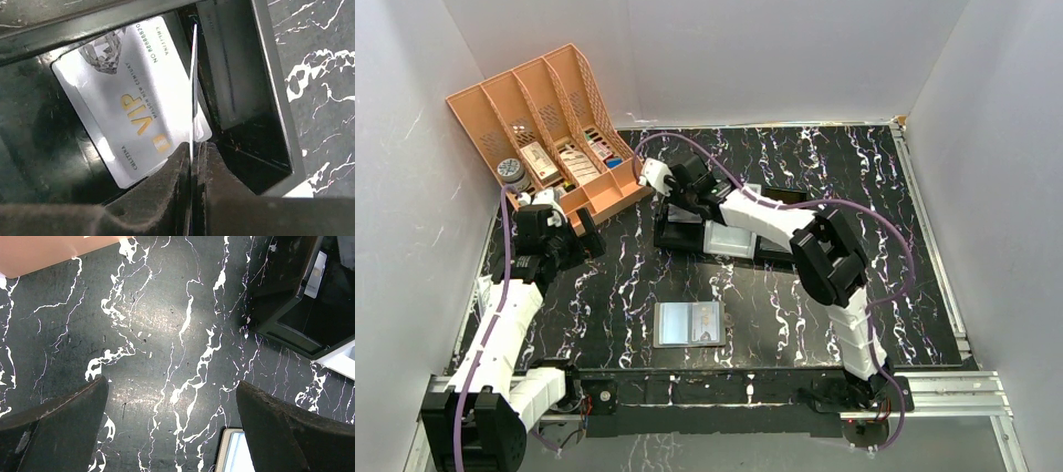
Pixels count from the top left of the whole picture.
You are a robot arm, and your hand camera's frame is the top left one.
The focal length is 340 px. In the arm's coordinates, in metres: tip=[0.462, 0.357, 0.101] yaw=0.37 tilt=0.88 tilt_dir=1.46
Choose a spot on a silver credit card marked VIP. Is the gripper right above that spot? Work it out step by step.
Silver credit card marked VIP: pixel (121, 100)
Going straight down, the gripper lands at: (142, 124)
Offset right in the image ≈ -0.013 m
Offset up in the image ≈ 0.015 m
Image right, in the arm's axes = (cos(yaw), sin(yaw)) = (cos(0.37), sin(0.37)) = (0.932, 0.362)
Image up, in the arm's axes = (-sin(yaw), cos(yaw)) = (-0.362, 0.932)
Move = offset right * image right + offset up * image up = -0.013 * (0.932, 0.362) + 0.015 * (-0.362, 0.932) = (-0.018, 0.009) m
Goal = tip + move = (0.462, 0.357) + (-0.018, 0.009) = (0.444, 0.366) m
Length of the move = sqrt((-0.018)^2 + 0.009^2) = 0.02012 m
Lined up (within 0.02 m)? 0.02012 >= 0.02, so no
